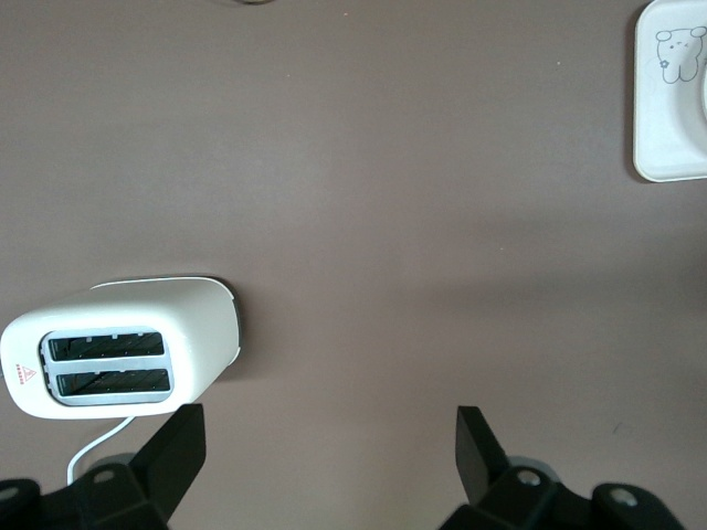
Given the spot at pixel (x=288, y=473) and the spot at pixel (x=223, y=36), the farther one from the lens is the spot at pixel (x=288, y=473).
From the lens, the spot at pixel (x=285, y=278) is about 23.5 in away.
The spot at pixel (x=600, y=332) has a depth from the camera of 23.4 in.
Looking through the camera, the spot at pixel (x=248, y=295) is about 23.8 in away.
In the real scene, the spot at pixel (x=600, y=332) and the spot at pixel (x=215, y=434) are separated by 22.7 in, point to point.
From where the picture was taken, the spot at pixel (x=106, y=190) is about 23.1 in away.
